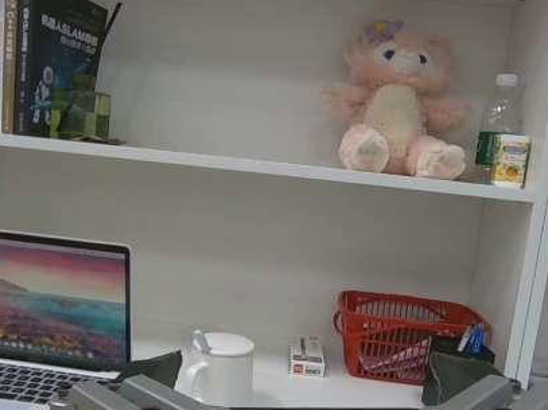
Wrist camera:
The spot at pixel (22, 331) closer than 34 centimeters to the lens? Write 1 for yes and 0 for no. 0
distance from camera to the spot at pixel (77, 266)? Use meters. The depth is 0.729 meters.
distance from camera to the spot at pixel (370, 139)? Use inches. About 31.3 inches.
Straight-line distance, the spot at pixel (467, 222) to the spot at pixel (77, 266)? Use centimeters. ~70.1 centimeters
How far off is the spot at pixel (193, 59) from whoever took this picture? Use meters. Somewhere near 1.034 meters.
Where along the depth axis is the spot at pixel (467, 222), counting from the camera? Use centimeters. It's roughly 100.2 centimeters from the lens.
